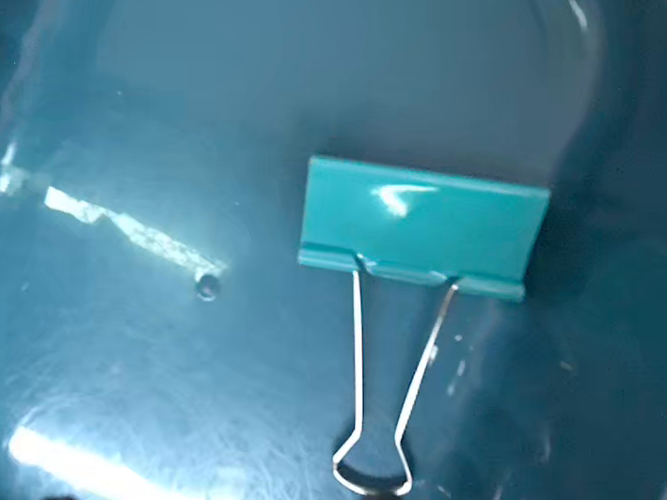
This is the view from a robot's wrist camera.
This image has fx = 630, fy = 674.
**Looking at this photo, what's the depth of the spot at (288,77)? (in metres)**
Its depth is about 0.158 m.

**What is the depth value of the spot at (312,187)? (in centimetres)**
It's 14.8 cm away.

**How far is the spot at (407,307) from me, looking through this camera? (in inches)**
The camera is 6.6 in from the spot at (407,307).

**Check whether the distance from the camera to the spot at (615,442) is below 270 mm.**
Yes

